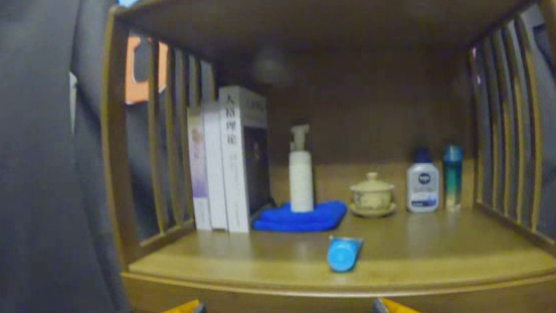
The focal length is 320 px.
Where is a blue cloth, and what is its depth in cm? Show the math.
Location: (276, 220)
Edge pixels: (253, 221), (344, 214)
Size in the image = √((344 − 253)² + (221 − 214)²) = 91 px
Real size ≈ 15.3 cm
Distance from the camera = focal length × real size ÷ size in the image = 320 × 15.3 ÷ 91 = 53.8 cm
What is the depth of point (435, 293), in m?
0.276
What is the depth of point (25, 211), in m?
0.805
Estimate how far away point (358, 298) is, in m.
0.290
